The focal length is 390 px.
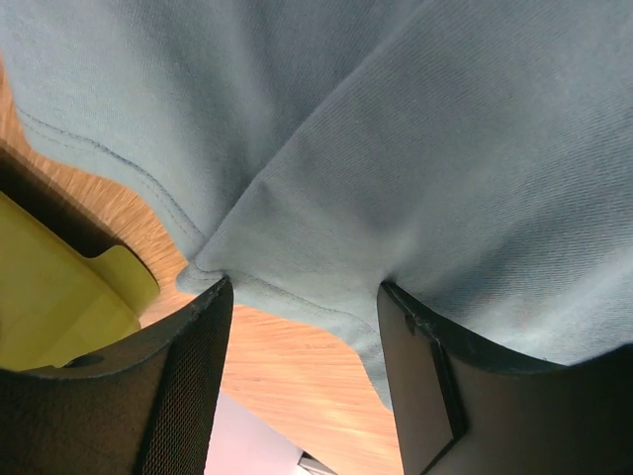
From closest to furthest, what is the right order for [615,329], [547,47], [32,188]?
1. [547,47]
2. [615,329]
3. [32,188]

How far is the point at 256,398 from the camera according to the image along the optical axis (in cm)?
38.4

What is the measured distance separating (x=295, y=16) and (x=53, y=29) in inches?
2.81

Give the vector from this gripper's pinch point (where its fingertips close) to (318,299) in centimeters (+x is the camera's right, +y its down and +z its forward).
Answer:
(0.4, 0.6, 1.1)

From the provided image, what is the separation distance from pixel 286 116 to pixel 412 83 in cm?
3.6

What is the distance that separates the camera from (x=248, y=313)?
0.754 feet

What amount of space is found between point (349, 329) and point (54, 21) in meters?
0.150

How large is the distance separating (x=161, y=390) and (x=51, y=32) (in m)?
0.102

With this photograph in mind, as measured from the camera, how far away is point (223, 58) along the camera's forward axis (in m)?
0.100

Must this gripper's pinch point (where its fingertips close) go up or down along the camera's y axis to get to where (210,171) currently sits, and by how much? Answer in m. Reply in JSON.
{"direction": "up", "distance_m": 0.040}

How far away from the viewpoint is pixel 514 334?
5.06 inches

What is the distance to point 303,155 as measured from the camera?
0.348 ft

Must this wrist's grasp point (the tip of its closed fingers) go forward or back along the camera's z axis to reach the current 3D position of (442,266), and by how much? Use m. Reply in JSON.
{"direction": "back", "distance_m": 0.026}

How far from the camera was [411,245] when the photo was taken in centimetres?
12.1

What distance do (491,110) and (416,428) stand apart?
7.8cm

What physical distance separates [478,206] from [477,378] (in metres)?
0.053

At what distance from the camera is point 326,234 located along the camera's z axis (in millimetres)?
126

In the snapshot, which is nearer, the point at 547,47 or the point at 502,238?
the point at 547,47

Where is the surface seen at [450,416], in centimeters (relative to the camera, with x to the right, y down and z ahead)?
(2.6, 3.4, 7.4)

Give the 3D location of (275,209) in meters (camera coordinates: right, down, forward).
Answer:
(-0.013, -0.010, 0.124)

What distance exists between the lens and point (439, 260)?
122mm

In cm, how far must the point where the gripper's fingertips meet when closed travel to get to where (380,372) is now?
7.4

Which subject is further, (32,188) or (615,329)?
(32,188)

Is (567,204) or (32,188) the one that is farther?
(32,188)

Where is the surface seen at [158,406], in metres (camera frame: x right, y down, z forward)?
(-0.031, 0.033, 0.075)

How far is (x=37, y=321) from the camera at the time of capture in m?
0.190

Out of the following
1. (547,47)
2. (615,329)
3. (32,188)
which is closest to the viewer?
(547,47)
